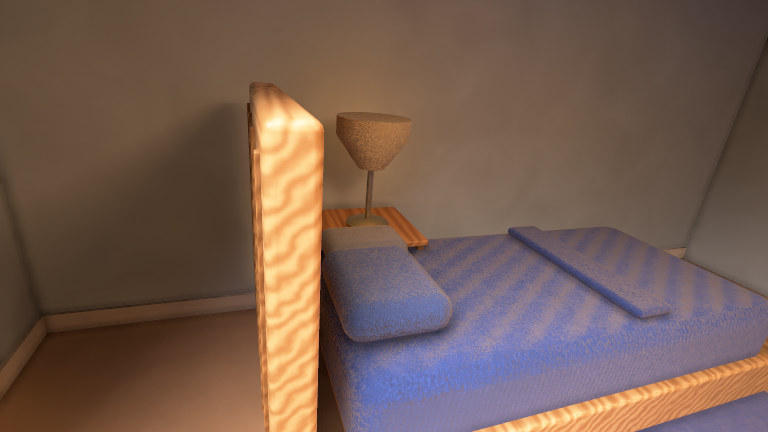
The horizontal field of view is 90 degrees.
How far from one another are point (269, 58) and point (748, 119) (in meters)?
3.191

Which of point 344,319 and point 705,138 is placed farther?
point 705,138

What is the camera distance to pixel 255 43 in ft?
5.295

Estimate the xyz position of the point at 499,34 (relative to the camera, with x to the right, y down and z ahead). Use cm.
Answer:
(58.2, -91.5, 194.9)

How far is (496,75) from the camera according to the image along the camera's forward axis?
2026 mm

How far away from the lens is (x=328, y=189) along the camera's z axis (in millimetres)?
1952

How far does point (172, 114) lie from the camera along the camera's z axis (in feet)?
5.280

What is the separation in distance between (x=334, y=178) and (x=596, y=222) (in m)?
1.886

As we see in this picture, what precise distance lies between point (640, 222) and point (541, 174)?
42.09 inches

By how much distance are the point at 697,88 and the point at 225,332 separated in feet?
10.520

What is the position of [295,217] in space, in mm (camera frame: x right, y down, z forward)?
(-150, 3, 655)

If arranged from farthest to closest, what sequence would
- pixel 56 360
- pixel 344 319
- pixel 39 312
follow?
pixel 39 312, pixel 56 360, pixel 344 319

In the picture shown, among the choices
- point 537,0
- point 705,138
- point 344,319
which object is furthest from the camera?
point 705,138

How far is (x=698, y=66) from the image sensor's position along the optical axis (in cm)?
246.3

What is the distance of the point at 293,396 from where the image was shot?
2.606ft

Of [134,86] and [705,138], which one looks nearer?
[134,86]

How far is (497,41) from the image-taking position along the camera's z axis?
6.429 feet

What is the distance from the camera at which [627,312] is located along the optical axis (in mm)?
1360

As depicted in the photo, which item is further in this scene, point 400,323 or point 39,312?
point 39,312

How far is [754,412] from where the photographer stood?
1627mm

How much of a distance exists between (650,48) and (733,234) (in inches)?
61.38

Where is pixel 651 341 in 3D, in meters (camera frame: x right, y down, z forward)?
(0.898, 0.421, 1.297)

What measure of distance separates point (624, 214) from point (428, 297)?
227.2cm
